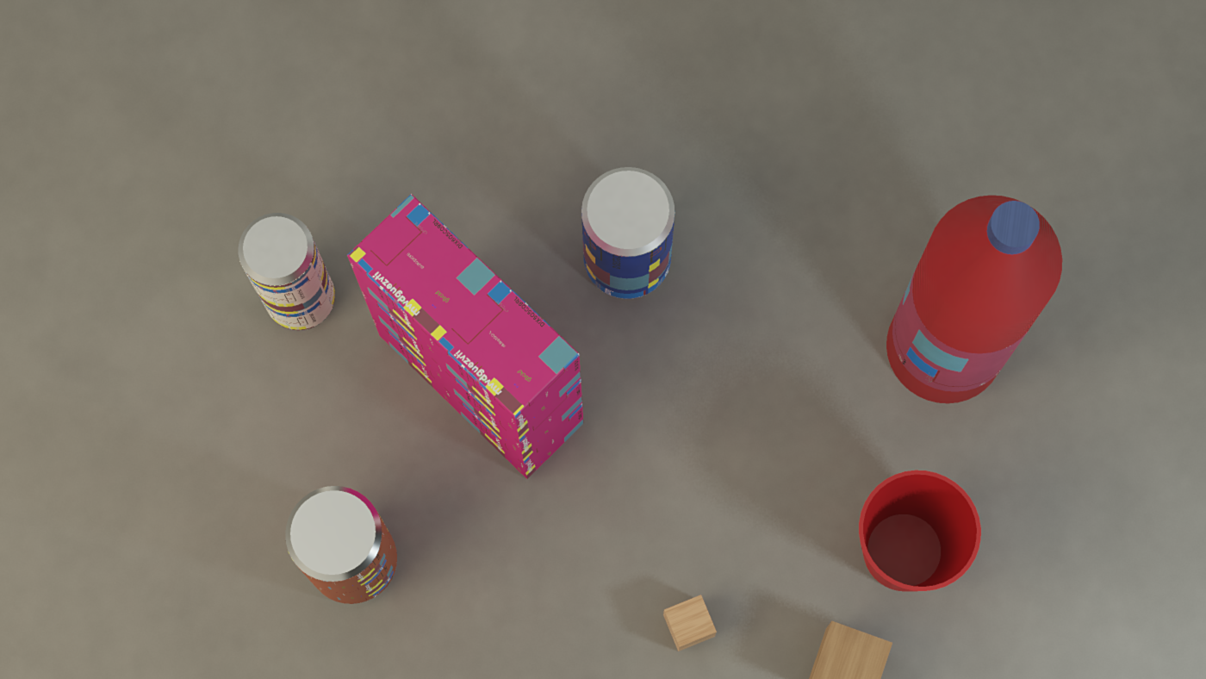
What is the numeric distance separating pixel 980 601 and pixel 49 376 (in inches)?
27.95

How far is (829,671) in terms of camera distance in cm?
161.5

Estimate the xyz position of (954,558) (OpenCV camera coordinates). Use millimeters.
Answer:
(250, 156, 1635)

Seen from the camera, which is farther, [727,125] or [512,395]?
[727,125]

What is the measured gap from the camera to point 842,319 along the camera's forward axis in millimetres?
1725

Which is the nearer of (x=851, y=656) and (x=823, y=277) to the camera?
(x=851, y=656)

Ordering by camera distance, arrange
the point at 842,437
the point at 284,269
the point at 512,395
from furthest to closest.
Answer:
the point at 842,437, the point at 284,269, the point at 512,395

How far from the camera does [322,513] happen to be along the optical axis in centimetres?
156.7

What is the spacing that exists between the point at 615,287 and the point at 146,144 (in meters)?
0.382

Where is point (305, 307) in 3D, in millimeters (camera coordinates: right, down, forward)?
(-216, -23, 1667)

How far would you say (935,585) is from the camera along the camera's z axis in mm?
1582

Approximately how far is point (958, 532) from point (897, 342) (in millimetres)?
144

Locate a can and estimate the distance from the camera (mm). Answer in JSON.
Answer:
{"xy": [287, 270], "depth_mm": 1597}

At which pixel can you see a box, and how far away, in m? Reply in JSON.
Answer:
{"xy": [469, 335], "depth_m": 1.499}

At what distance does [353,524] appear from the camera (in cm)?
156.5

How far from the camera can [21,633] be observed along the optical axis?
167.0cm

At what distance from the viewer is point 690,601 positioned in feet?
5.395

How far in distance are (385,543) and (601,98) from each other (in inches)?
15.77

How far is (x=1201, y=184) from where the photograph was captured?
5.740ft
